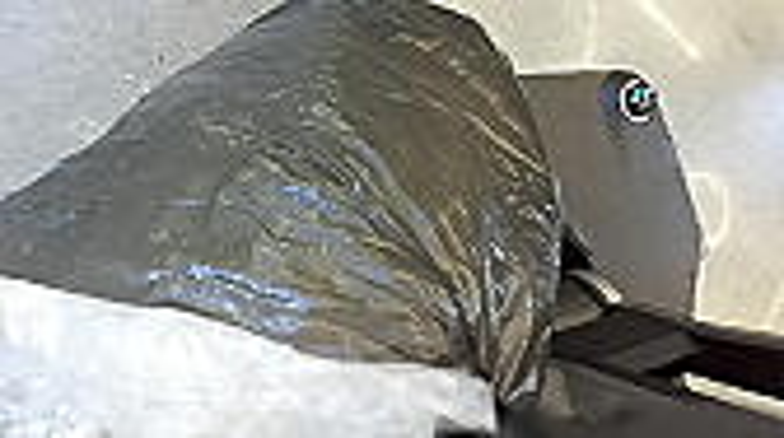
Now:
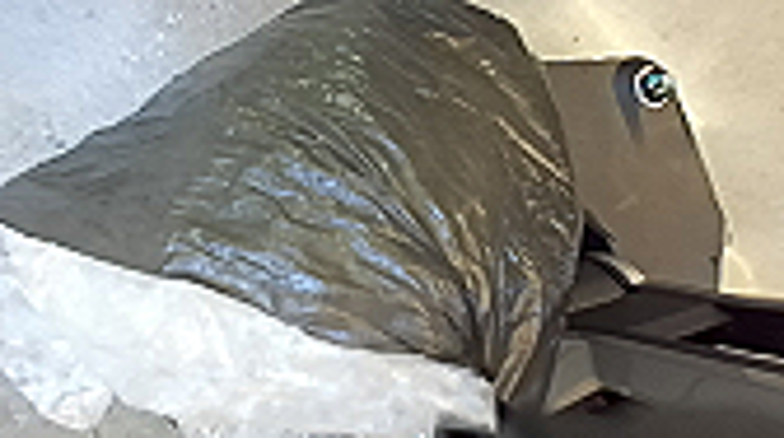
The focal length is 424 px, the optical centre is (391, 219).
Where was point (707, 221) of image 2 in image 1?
[684, 235]
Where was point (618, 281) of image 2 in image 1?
[596, 300]
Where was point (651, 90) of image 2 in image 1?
[635, 105]
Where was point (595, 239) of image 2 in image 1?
[574, 254]
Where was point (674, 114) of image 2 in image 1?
[658, 128]
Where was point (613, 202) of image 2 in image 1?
[594, 217]
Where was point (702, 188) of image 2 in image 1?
[682, 205]
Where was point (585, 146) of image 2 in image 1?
[568, 160]
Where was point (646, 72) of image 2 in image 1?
[631, 86]
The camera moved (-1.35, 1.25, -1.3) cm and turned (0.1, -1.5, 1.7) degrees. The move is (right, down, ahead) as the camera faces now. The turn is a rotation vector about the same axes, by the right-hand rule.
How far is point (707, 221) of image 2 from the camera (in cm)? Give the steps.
Match in image 1: (684, 235)
Lens distortion: small
With the camera's turn undone = (684, 235) rotated by (-0.1, 1.5, -1.7) degrees = (701, 227)
Disparity in x = 701 - 707 = -6 px, too small to triangulate
Depth ≈ 56.3 cm
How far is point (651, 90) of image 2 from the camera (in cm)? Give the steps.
Match in image 1: (635, 105)
Lens distortion: small
With the camera's turn undone = (635, 105) rotated by (-0.1, 1.5, -1.7) degrees = (646, 97)
Disparity in y = 97 - 90 = 7 px, too small to triangulate
Depth ≈ 55.6 cm
